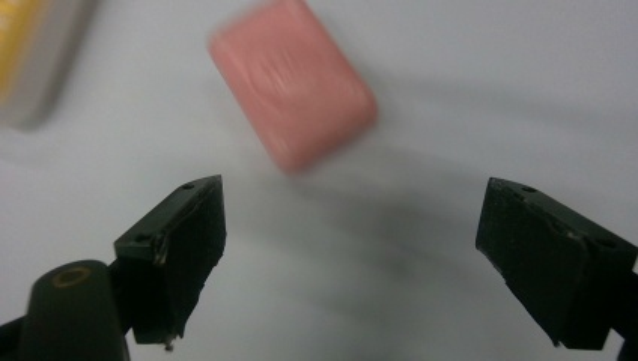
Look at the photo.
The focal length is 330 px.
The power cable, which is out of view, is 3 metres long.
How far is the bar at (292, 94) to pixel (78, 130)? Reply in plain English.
They're about 0.133 metres apart.
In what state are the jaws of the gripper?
Open and apart
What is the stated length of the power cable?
The power cable is 3 metres long.
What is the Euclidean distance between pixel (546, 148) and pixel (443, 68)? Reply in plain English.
Close to 0.061 metres.
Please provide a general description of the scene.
Two dark gripper jaws extend into view from the lower left and lower right above a plain, pale surface. A pink, rounded rectangular bar rests on the surface near the top, and part of a yellow and white object is visible in the upper left corner. The surface and the objects on it appear somewhat blurred.
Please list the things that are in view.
Pink bar, yellow and white object, dark gripper jaws, pale surface
